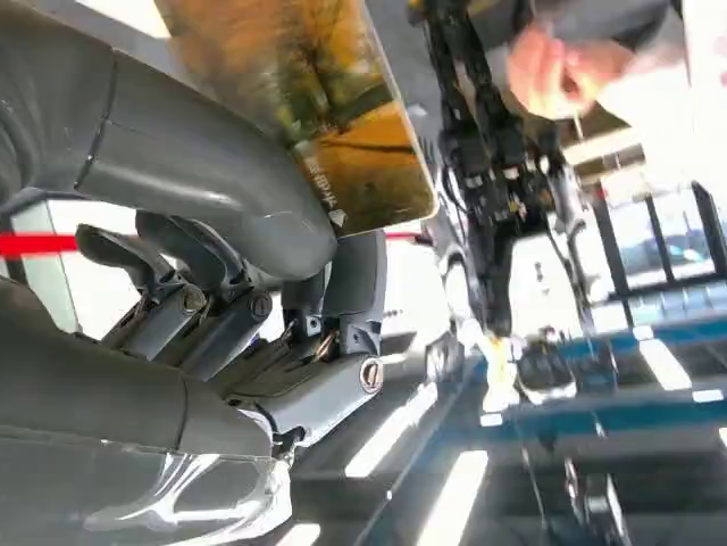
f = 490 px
camera to the point at (402, 311) distance pls
(Unit: meters) Return JSON.
Answer:
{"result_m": 7.88}
Is the point at (629, 425) further away from the camera than the point at (536, 213)? Return JSON.
Answer:
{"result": true}
Tell me how far into the scene the point at (520, 126) sits, measured from the camera. (Unit: meters) Return JSON.
Answer:
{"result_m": 2.07}
From where this photo was taken, how far away is the point at (581, 487), in meters? Return JSON.
Answer:
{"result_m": 2.07}
How far off is the point at (445, 272) from whoever took this picture, in meters? Return JSON.
Answer:
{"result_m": 1.97}
